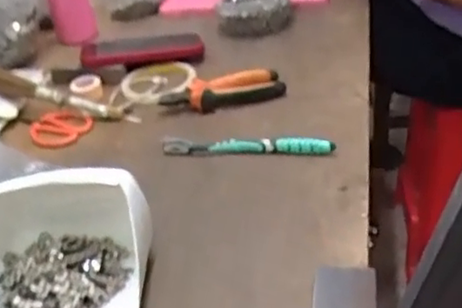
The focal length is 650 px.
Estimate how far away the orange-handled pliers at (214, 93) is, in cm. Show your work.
Edges: (159, 104), (284, 82)
True span across the view ~ 15.5 cm
Apparent span = sqrt((284 - 159)**2 + (104 - 82)**2) = 127 px
Distance from the camera = focal length * true span / apparent span = 650 * 15.5 / 127 = 79.3 cm
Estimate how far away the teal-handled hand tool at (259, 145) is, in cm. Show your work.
Edges: (162, 145), (335, 145)
True span across the view ~ 18.7 cm
Apparent span = 335 - 162 = 173 px
Distance from the camera = focal length * true span / apparent span = 650 * 18.7 / 173 = 70.3 cm
